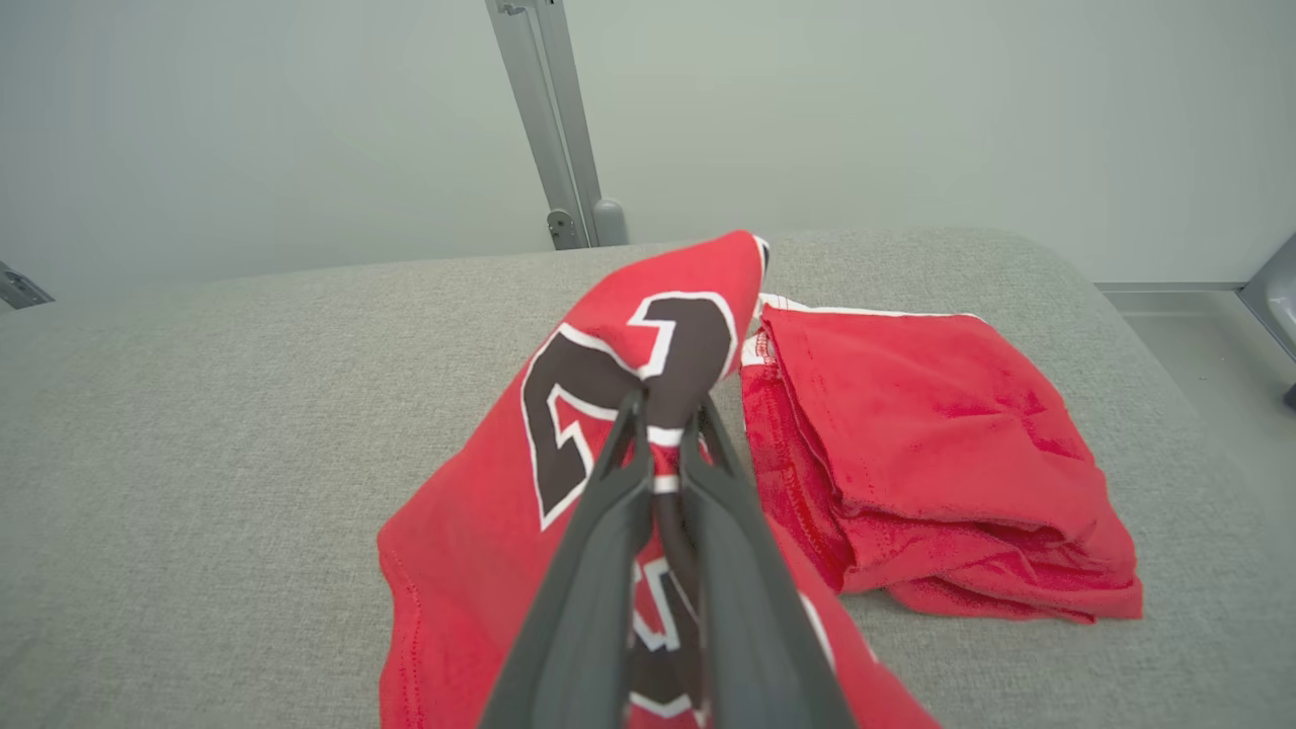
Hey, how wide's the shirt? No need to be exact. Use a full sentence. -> To fit around the shirt, the fingers should spread 6 inches.
